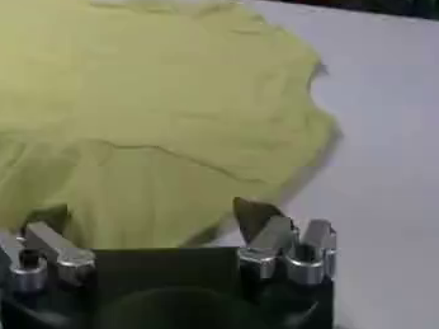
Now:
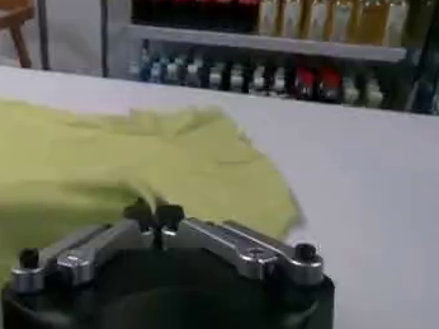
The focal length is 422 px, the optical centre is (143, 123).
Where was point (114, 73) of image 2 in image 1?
hidden
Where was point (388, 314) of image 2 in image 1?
[406, 145]
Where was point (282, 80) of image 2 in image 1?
hidden
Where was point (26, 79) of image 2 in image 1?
out of view
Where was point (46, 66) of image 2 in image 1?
hidden
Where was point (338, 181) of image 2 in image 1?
[350, 60]
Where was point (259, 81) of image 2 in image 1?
hidden
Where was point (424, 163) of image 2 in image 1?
[430, 52]
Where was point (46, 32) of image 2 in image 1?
out of view
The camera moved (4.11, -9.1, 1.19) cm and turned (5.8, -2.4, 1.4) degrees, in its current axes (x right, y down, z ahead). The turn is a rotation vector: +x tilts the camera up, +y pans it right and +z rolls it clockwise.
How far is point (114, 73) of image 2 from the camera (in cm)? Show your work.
Match in image 1: hidden, so can't triangulate
Estimated depth ≈ 150.4 cm
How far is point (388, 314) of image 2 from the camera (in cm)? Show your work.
Match in image 1: (406, 145)
Lens distortion: small
Without the rotation = (406, 145) rotated by (-5.8, 2.4, -1.4) degrees = (435, 183)
Parallax in y = 183 − 314 = -131 px
Pixels from centre = 183 − 123 = 60 px
Depth = (focal length × move down − pixels from centre × move ahead) / parallax = (422 × (-9.1) − 60 × 1.19) / (-131) = (-3840.2 − 71.4) / (-131) = -3911.6 / (-131) = 29.9 cm
